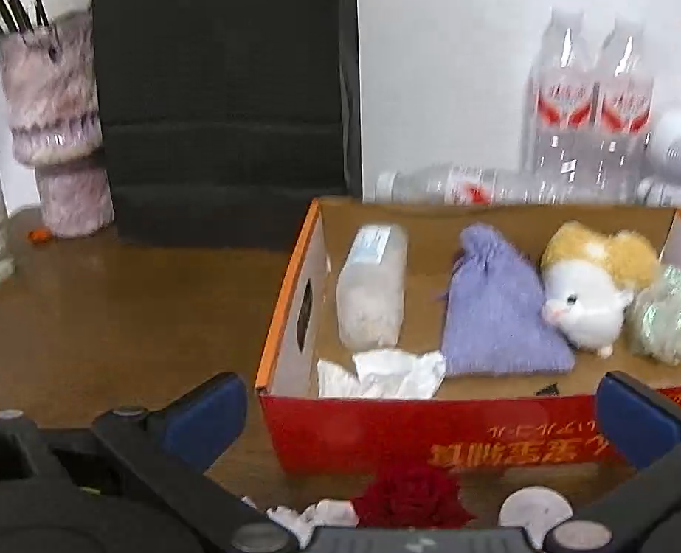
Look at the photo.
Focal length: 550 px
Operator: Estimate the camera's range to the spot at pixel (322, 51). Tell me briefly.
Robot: 17.1 inches from the camera.
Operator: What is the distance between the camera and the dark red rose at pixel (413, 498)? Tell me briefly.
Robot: The camera is 10.2 inches from the dark red rose at pixel (413, 498).
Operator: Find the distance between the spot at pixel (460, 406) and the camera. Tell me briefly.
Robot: Maybe 10.3 inches.
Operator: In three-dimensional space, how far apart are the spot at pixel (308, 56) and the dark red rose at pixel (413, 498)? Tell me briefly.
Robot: Looks like 13.8 inches.
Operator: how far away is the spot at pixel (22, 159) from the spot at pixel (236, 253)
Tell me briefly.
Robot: About 10.6 inches, straight-line.
